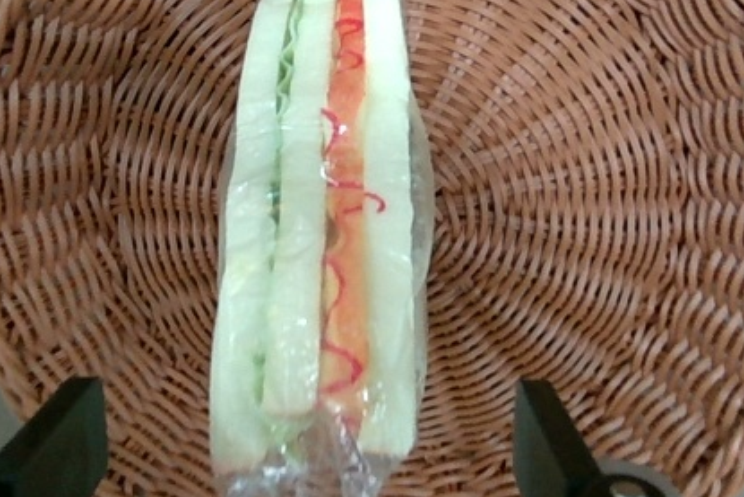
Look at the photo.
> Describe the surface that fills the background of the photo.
brown woven wicker, like a basket
> find the forward offset of the sandwich at (321, 266) from the fingertips along the gripper's pointing direction
0.012 metres
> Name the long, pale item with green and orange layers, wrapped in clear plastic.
a wrapped sandwich
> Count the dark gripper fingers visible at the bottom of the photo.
two
